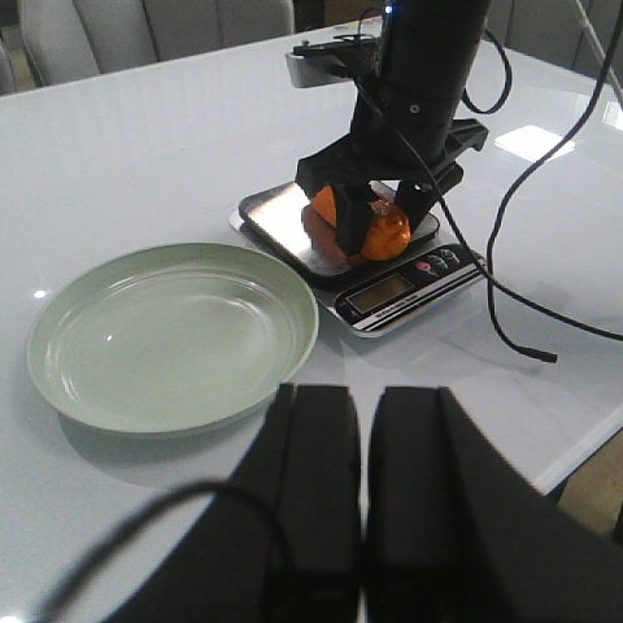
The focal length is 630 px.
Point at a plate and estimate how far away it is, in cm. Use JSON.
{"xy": [175, 338], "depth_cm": 47.2}
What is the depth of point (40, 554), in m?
0.35
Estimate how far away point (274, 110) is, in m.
0.82
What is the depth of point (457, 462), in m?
0.09
